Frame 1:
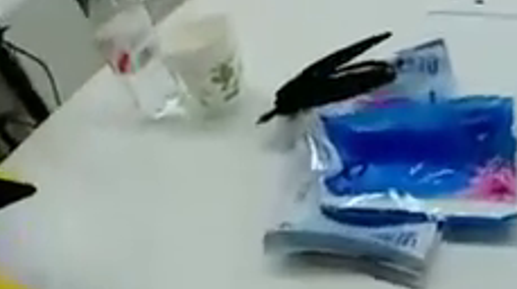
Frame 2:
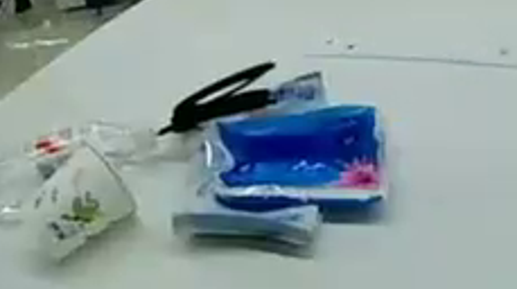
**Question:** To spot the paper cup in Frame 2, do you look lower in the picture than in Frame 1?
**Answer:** yes

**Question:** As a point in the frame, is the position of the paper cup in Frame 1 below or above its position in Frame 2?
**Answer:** above

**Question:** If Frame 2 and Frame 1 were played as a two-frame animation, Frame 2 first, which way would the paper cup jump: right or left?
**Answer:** right

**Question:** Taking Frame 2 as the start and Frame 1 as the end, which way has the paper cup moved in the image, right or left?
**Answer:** right

